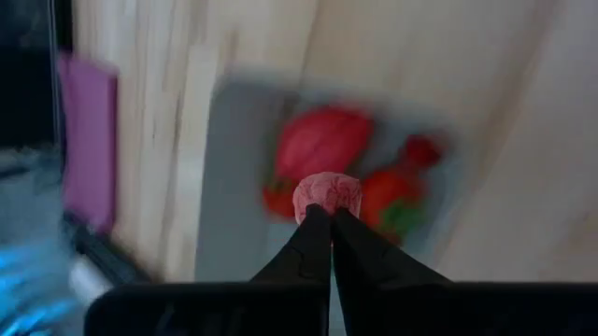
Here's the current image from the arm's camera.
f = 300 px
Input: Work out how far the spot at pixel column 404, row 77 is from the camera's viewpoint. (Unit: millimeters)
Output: 195 millimetres.
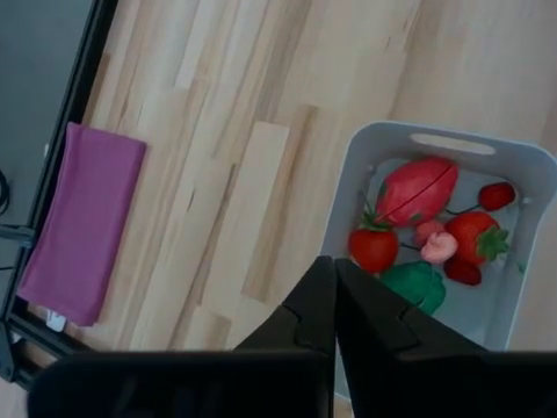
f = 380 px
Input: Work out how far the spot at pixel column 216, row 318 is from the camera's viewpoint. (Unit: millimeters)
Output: 394 millimetres.
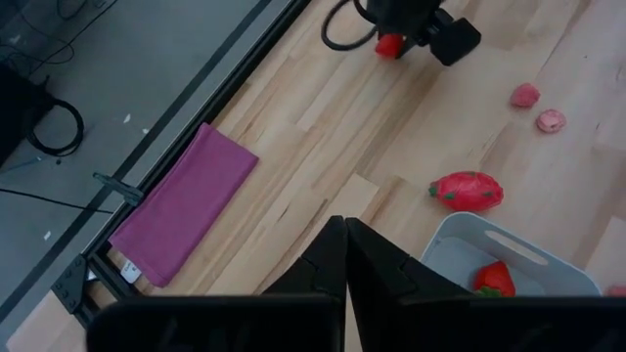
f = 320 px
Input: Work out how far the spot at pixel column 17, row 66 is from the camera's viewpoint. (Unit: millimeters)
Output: 2126 millimetres.
